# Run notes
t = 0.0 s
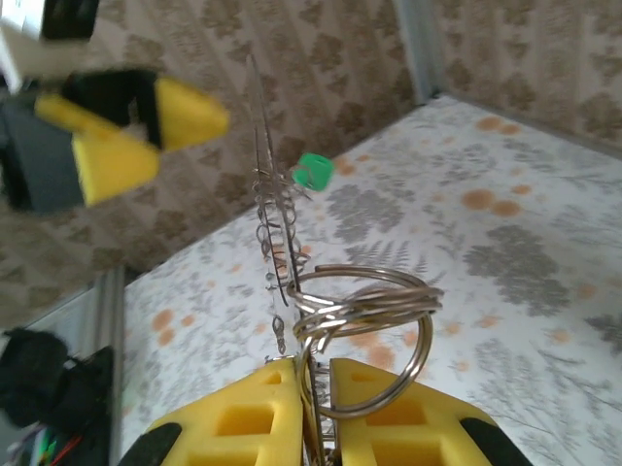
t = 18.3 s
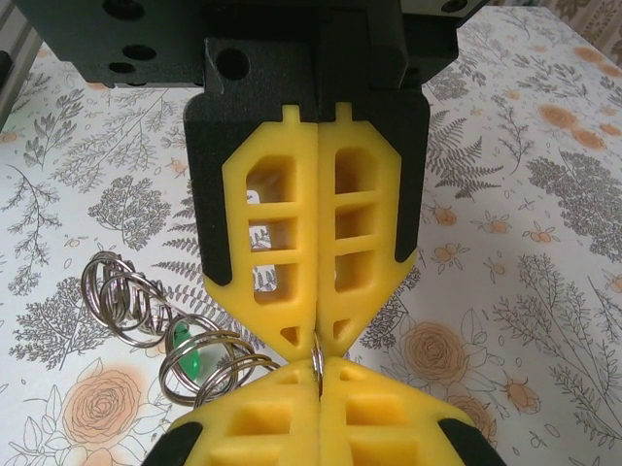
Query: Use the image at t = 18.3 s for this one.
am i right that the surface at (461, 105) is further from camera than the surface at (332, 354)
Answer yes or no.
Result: yes
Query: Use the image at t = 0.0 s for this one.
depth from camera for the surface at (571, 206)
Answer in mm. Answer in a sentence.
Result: That's 446 millimetres.
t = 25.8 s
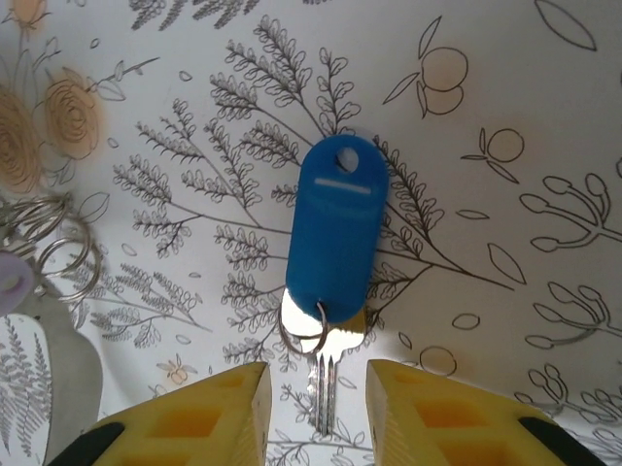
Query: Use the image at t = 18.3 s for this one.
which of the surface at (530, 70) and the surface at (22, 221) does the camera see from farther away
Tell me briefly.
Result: Looks like the surface at (530, 70).
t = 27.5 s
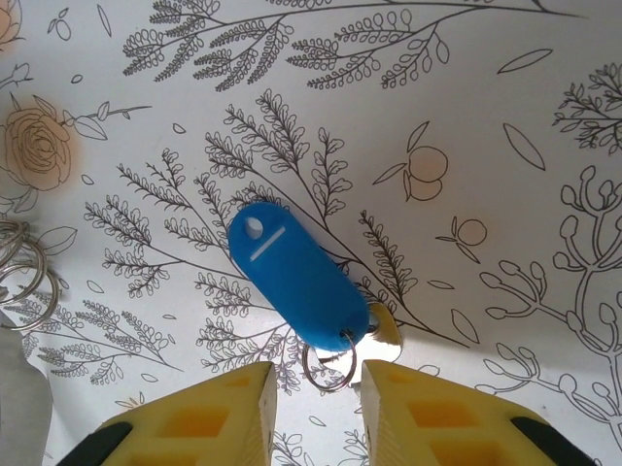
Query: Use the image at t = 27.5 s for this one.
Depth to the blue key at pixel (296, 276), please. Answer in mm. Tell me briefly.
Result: Roughly 104 millimetres from the viewpoint.
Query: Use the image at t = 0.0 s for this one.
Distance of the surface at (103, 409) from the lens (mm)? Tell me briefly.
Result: Somewhere near 493 millimetres.
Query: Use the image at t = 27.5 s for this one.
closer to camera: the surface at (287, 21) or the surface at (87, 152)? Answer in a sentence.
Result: Pretty sure it's the surface at (287, 21).
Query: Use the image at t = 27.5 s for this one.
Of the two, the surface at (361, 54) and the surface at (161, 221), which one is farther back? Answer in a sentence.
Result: The surface at (161, 221) lies farther out.
